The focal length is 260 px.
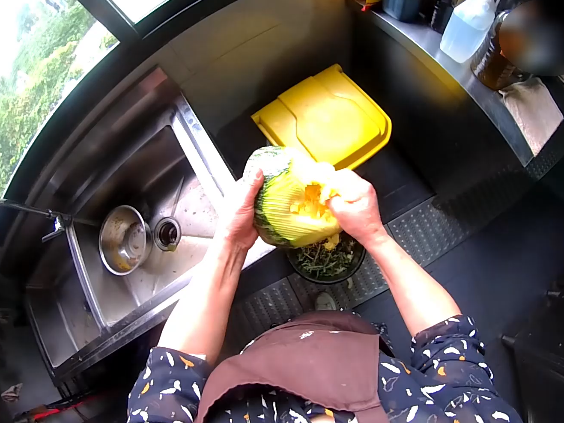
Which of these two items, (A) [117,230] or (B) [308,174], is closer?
(B) [308,174]

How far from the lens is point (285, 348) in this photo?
26.5 cm

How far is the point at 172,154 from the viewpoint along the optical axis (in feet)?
2.803

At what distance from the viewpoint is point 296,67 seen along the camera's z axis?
979 millimetres

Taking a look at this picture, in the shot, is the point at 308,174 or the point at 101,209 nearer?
the point at 308,174

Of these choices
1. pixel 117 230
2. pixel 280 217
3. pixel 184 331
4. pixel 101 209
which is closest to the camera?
pixel 184 331

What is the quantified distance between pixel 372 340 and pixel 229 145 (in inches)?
42.79

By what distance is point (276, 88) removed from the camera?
1.056 metres

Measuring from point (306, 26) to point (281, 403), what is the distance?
1.041m

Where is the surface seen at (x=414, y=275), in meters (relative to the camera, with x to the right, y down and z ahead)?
(0.182, 0.085, 0.320)

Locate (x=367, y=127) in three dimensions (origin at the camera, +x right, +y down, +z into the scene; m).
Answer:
(0.288, -0.288, 0.826)

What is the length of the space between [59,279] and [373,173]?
174.9 cm

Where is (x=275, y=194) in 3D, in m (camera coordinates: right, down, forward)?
(-0.009, -0.024, 0.366)

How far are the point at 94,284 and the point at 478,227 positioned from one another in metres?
1.805

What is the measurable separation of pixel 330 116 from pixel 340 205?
58.3 centimetres

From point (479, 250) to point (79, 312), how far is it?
211.2 cm

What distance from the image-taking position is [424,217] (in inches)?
50.51

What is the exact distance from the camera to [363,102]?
857 millimetres

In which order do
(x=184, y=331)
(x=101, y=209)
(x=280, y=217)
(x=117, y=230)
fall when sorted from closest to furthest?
(x=184, y=331)
(x=280, y=217)
(x=101, y=209)
(x=117, y=230)

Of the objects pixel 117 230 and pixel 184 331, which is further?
pixel 117 230

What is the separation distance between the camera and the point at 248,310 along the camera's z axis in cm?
130.6

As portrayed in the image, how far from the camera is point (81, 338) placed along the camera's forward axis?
852mm

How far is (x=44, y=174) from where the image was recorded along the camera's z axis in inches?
23.93
